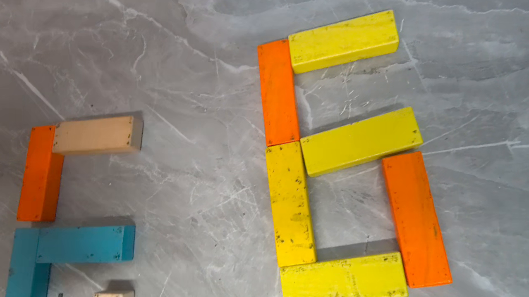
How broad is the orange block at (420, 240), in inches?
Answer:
1.2 in
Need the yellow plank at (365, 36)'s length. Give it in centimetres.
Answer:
9.0 cm
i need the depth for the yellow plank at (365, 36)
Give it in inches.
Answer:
9.2 in
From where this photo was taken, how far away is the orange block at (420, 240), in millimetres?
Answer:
198 mm
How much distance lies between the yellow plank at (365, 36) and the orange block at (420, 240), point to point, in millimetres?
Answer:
158 mm
